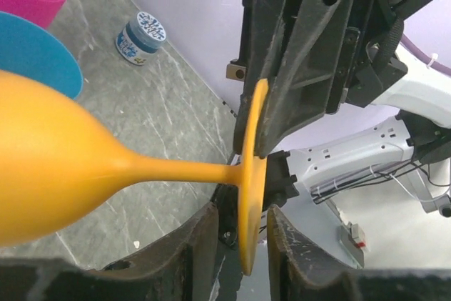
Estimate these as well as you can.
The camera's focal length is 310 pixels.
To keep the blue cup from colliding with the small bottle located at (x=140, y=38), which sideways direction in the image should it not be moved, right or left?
Right.

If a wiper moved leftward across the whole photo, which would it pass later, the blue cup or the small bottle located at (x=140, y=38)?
The blue cup.

